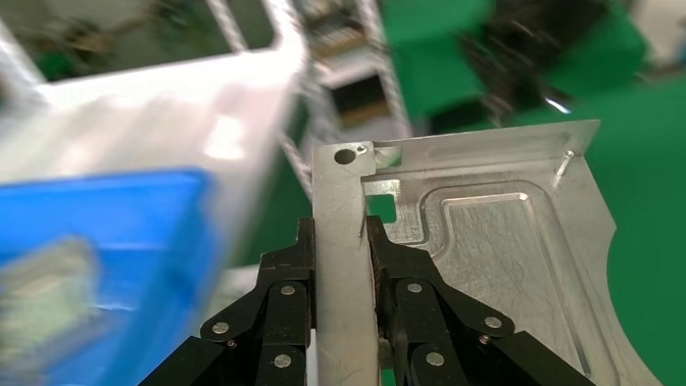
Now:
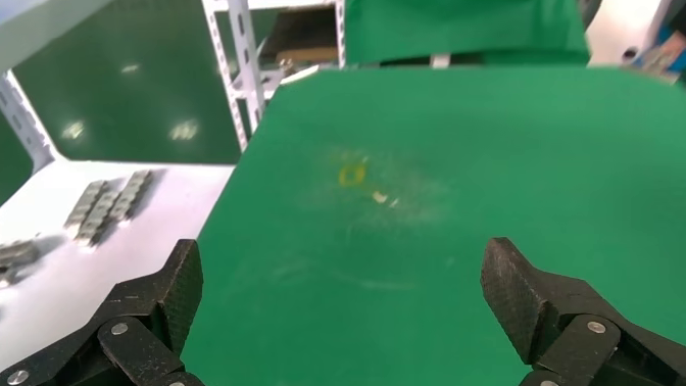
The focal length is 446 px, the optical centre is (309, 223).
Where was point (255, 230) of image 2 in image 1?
hidden
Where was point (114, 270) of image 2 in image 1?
hidden
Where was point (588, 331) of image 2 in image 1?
on the gripper
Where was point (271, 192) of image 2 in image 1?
hidden
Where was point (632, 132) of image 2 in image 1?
out of view
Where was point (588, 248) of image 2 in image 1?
out of view
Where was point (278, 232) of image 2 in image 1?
hidden
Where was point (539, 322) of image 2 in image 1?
on the gripper
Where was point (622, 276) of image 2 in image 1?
out of view
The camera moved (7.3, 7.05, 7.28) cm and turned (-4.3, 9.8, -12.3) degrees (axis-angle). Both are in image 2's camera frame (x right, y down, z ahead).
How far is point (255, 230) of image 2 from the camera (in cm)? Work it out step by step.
In image 1: hidden, so can't triangulate
Estimated depth ≈ 48.3 cm
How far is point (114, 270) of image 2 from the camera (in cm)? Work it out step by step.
In image 1: hidden, so can't triangulate
Estimated depth ≈ 65.1 cm
